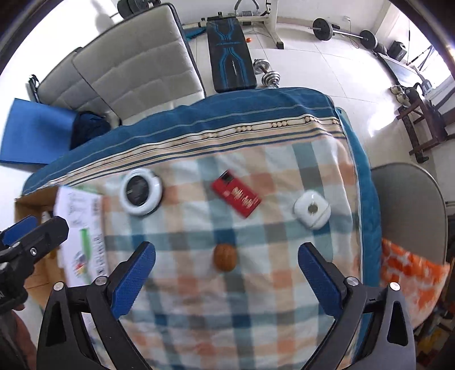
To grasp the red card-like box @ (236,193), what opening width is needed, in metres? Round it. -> ~0.04 metres
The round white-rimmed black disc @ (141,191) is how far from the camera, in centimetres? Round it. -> ~24 centimetres
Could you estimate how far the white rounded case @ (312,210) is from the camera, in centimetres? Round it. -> ~22 centimetres
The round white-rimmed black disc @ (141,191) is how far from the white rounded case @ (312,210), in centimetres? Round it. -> ~25 centimetres
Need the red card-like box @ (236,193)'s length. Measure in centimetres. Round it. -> ~7 centimetres
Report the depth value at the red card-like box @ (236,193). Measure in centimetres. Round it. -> ~24 centimetres
